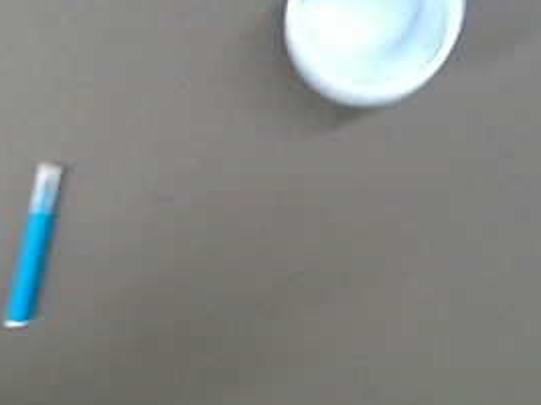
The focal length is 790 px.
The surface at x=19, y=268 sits 57 cm from the camera.
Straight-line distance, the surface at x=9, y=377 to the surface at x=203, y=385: 16 cm.
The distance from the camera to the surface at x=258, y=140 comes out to 54 cm.
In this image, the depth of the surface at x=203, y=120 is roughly 53 cm.
